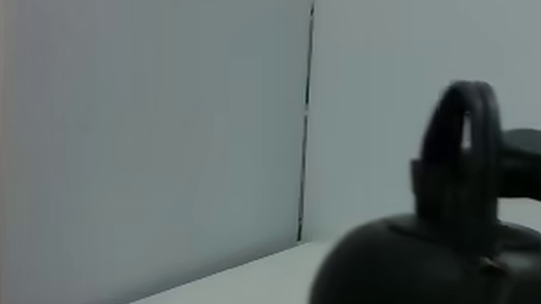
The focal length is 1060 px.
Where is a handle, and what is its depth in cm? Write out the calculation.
Pixel: (456, 180)
Edges: (453, 239), (465, 83)
Apparent span = √((465 − 453)² + (239 − 83)²) = 156 px
Actual span ≈ 6.2 cm
Depth = focal length × actual span ÷ apparent span = 1060 × 6.2 ÷ 156 = 42.1 cm
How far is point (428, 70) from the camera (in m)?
0.900
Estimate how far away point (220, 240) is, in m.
0.864
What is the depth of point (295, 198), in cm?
96.4
